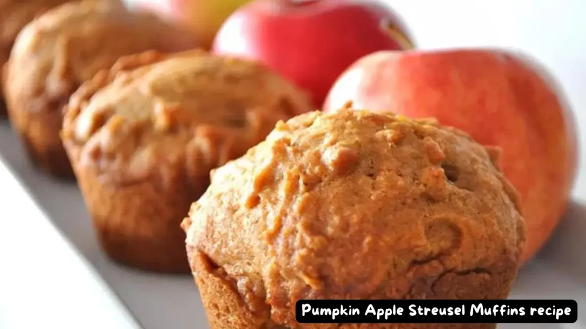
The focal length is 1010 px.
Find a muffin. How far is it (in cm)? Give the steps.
Position in the image: (352, 220)
Edges: (186, 241), (517, 202)
Size in the image = √((517 - 186)² + (241 - 202)²) = 333 px
True size ≈ 7.2 cm
Distance = focal length · true size / size in the image = 1010 · 7.2 / 333 = 21.8 cm
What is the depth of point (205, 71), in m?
0.29
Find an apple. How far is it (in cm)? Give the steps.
Position in the image: (482, 114)
Edges: (371, 54), (575, 170)
Size in the image = √((575 - 371)² + (170 - 54)²) = 235 px
True size ≈ 6.6 cm
Distance = focal length · true size / size in the image = 1010 · 6.6 / 235 = 28.4 cm
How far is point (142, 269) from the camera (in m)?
0.29
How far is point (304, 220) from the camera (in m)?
0.21
